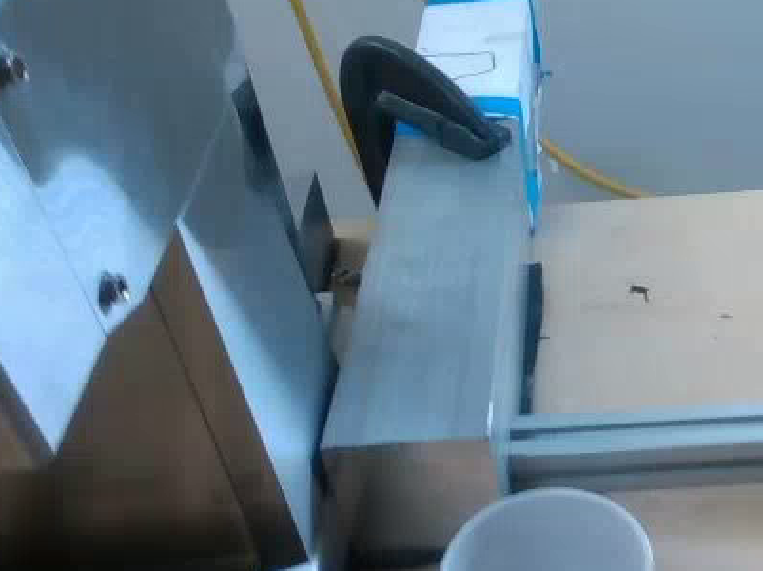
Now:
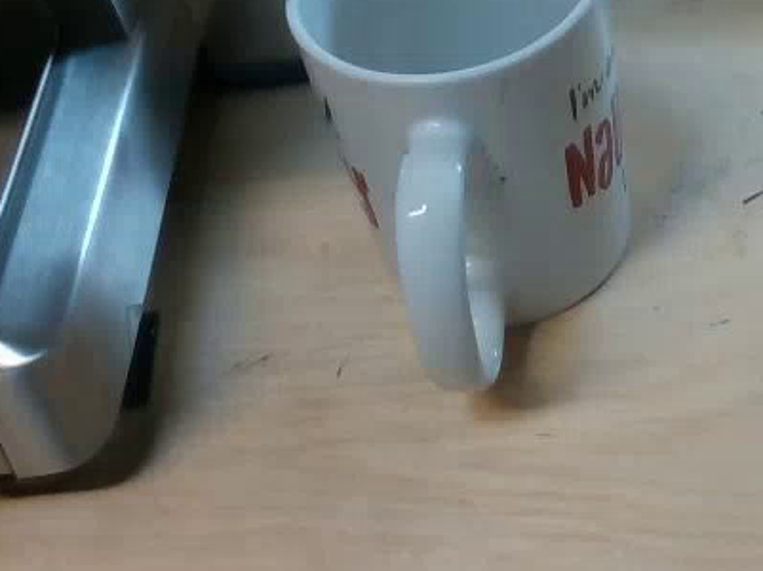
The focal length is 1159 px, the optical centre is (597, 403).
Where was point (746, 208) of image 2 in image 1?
out of view
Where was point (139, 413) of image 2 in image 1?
out of view
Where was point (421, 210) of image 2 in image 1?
out of view
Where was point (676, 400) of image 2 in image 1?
out of view
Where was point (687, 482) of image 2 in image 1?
out of view
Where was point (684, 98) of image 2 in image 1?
out of view
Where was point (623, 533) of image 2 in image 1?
out of view
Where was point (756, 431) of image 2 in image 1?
out of view
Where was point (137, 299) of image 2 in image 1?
out of view
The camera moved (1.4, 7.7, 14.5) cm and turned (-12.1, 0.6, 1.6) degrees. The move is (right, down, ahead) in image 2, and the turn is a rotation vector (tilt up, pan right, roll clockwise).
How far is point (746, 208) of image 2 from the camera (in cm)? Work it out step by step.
In image 1: out of view, so can't triangulate
Depth ≈ 36.8 cm
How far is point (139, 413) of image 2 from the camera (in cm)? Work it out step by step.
In image 1: out of view, so can't triangulate
Depth ≈ 34.6 cm
